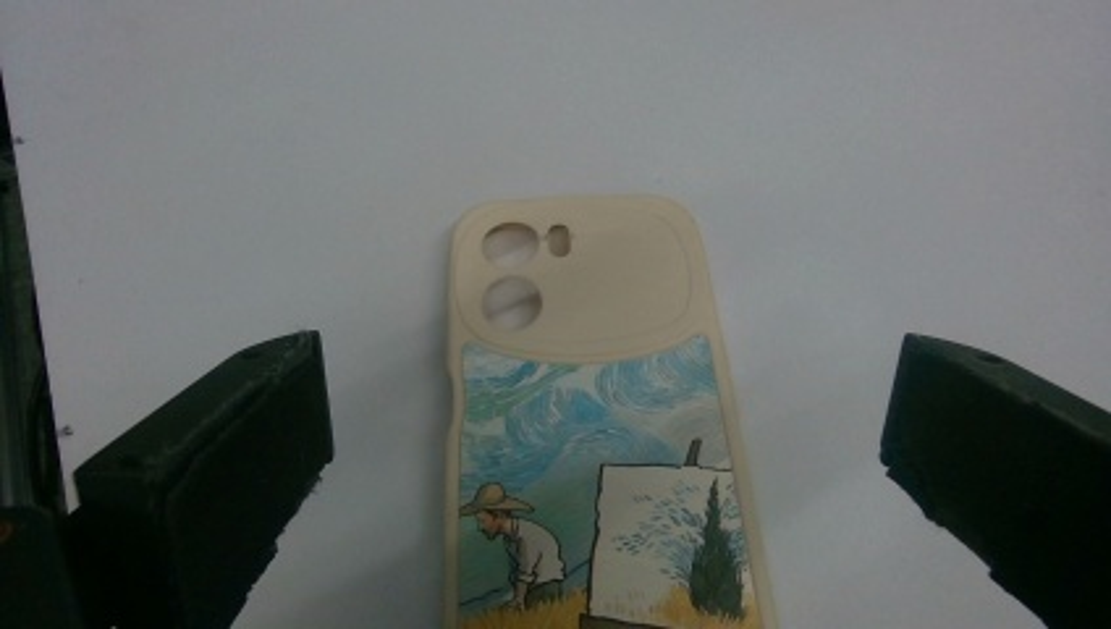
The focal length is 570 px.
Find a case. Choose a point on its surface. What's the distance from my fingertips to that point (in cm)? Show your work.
Where the fingertips would meet: at (604, 352), depth ≈ 11.4 cm
Case: at (596, 431), depth ≈ 16.2 cm
Ahead = object depth − fingertip depth = 16.2 − 11.4 = 4.8 cm
Right of the fingertips ≈ 0.2 cm
Down from the fingertips ≈ 2.6 cm
Straight-line distance = √(ahead² + right² + down²) = √(4.8² + 0.2² + 2.6²) = 5.5 cm
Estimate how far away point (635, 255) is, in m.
0.190
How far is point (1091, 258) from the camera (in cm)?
20.3
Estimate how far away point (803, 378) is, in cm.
18.3
